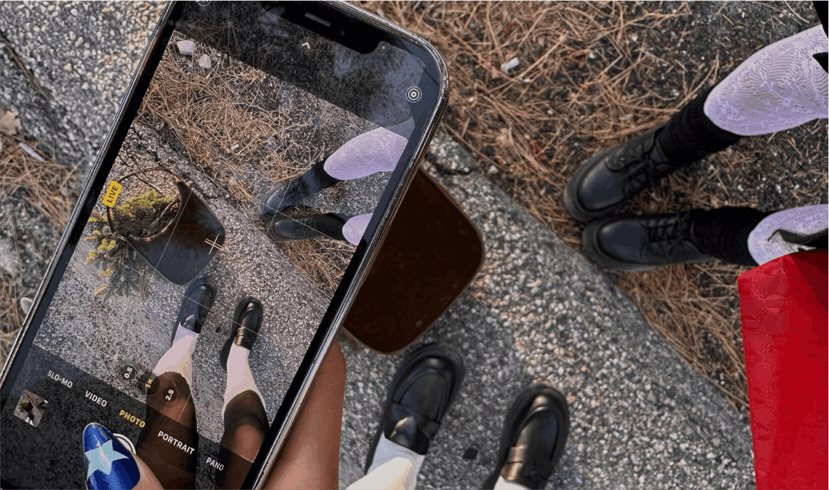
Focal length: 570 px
* **the black leather boot located at (x=644, y=160) end-to-end length:** 27 cm
* **the chunky sole loafer located at (x=419, y=399) width, estimated:** 11 cm
* **the chunky sole loafer located at (x=419, y=399) distance from lens:** 96 cm
